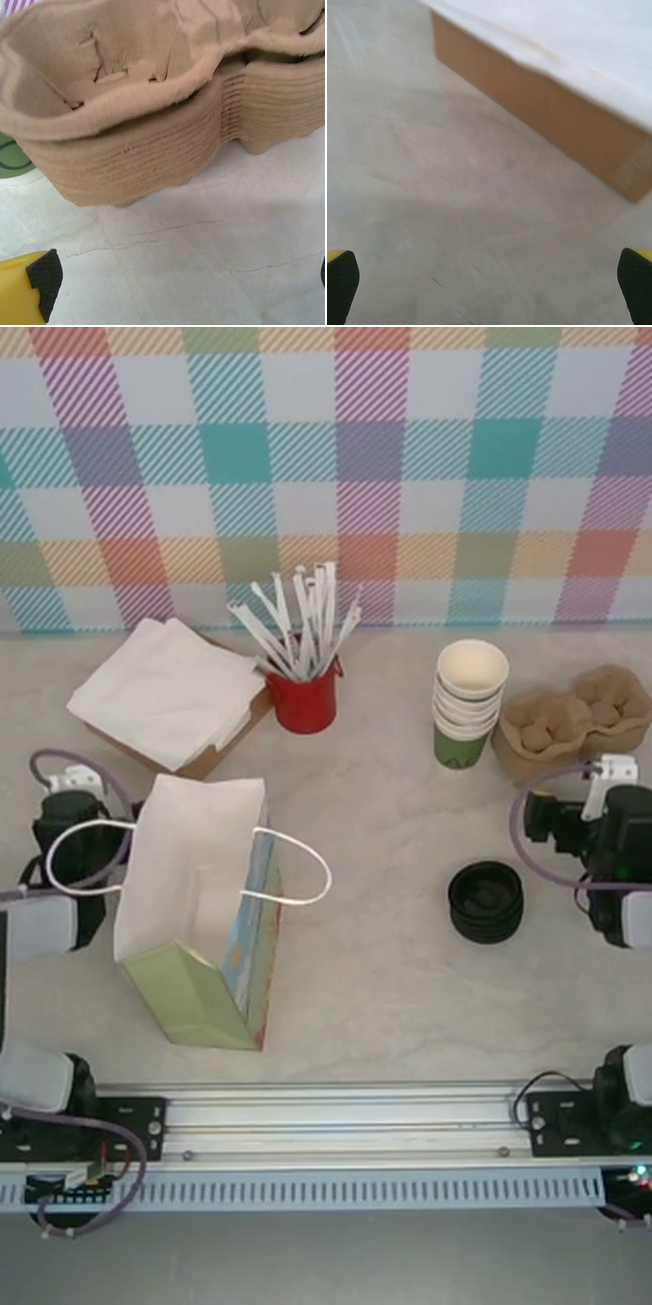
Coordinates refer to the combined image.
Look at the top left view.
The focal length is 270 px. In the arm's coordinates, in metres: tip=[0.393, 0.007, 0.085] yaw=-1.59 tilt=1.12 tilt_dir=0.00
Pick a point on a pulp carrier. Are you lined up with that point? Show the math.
Pulp carrier: pixel (176, 121)
Going straight down, the gripper lands at: (198, 303)
Error right in the image ≈ -0.005 m
Error up in the image ≈ 0.054 m
Image right, in the arm's axes = (cos(yaw), sin(yaw)) = (cos(-1.59), sin(-1.59)) = (-0.019, -1.000)
Image up, in the arm's axes = (-sin(yaw), cos(yaw)) = (1.000, -0.019)
Move = error right × image right + error up × image up = -0.005 × (-0.019, -1.000) + 0.054 × (1.000, -0.019) = (0.054, 0.004) m
Target = tip + move = (0.393, 0.007) + (0.054, 0.004) = (0.447, 0.011) m
Distance to move = √(0.054² + 0.004²) = 0.054 m
Lined up (within 0.02 m)? 0.054 ≥ 0.02, so no
